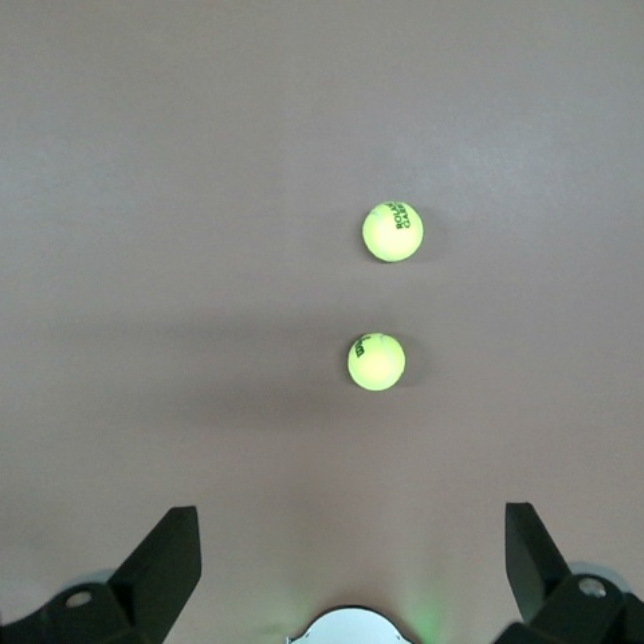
gripper-frame in-plane gripper move to the tennis ball @ (393,224) (m; positive means right and up): (0.022, 0.120)
